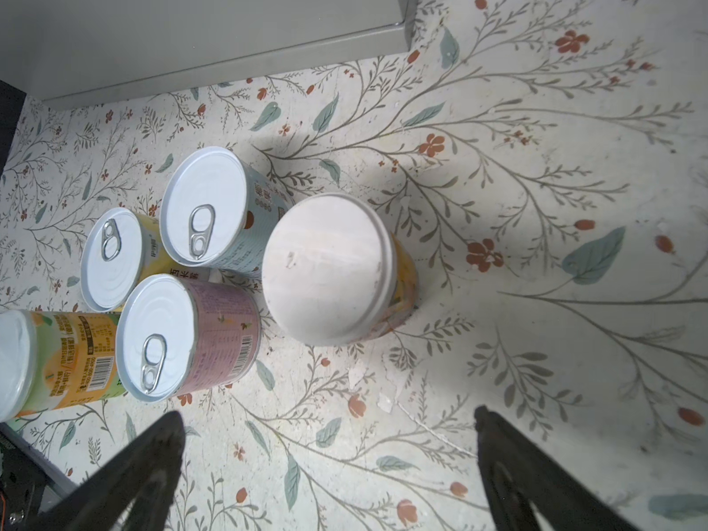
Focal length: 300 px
Q: From the camera, how far is the pink pull-tab can at (x=198, y=330)? Roughly is fine. Tell me briefly.
A: Depth: 172 millimeters.
Q: How far away from the viewer does the spot at pixel (x=65, y=313) sit? Roughly is fine. Tell me briefly.
A: It's roughly 234 millimeters from the lens.
Q: Which is farther out, the spot at pixel (x=675, y=29) or the squat white-lidded orange can at (x=326, y=271)? Tell me briefly.
A: The spot at pixel (x=675, y=29) sits farther back.
Q: what is distance between the pink pull-tab can at (x=198, y=330) and the squat white-lidded orange can at (x=326, y=271)
Roughly is fine. Tell me briefly.
A: roughly 97 millimeters
Q: How far into the scene is the white plastic lid at (x=1, y=367), counting from the camera? Roughly is fine. Tell me briefly.
A: Around 195 millimeters.
Q: What depth does the camera see the spot at pixel (x=342, y=159) at? Roughly is fine. Tell me briefly.
A: Looks like 223 millimeters.
Q: How far apart, point to point, are the spot at pixel (x=65, y=313) and the white plastic lid at (x=1, y=367)? Roughly is fine. Tell me briefly.
A: roughly 50 millimeters
Q: Compared to the spot at pixel (x=1, y=386), how much farther from the lens is the spot at pixel (x=24, y=46)? Roughly is fine. Tell me briefly.
A: It's 89 millimeters farther away.
